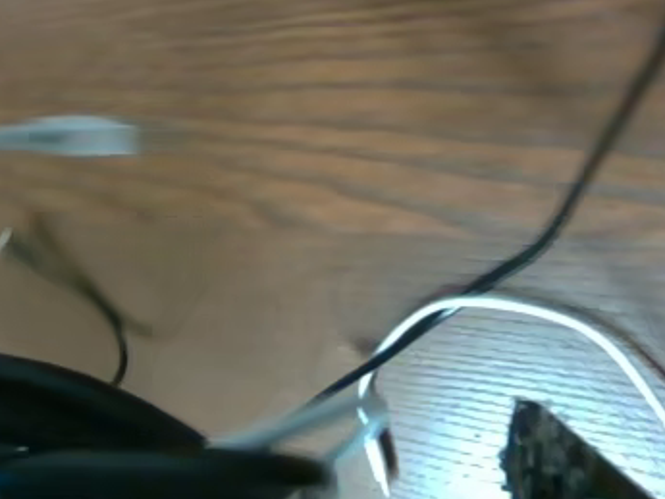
how far is the point at x=565, y=484 from the point at x=218, y=122 in real life

10.2 in.

Estimate depth: the point at x=197, y=345.

12.8 in.

Now determine: the point at x=565, y=484 or the point at x=128, y=27, which is farther from the camera?

The point at x=128, y=27.

Please determine how far apart the point at x=56, y=324 and the point at x=640, y=116 are.

13.4 in.

